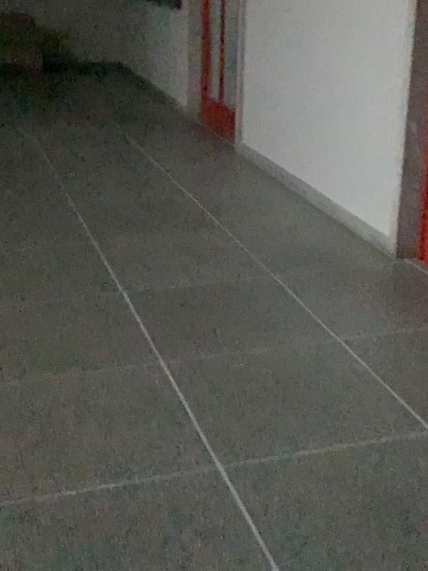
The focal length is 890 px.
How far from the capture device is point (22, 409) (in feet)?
9.37

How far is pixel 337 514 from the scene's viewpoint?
2391 mm

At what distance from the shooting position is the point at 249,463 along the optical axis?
2601 millimetres

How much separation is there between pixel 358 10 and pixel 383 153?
28.9 inches

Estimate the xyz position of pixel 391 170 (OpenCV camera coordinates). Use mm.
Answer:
(831, -537, 4121)

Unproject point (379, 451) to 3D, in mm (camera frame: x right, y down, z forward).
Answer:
(487, 486, 2674)

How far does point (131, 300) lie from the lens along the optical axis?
12.0 ft

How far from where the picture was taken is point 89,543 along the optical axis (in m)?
2.27

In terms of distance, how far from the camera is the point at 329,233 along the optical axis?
458cm

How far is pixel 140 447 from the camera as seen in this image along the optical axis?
105 inches

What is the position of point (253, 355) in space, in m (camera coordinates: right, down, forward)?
(0.14, 0.25, 3.25)

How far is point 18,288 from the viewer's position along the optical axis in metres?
3.77

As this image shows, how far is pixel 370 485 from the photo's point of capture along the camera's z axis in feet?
8.26
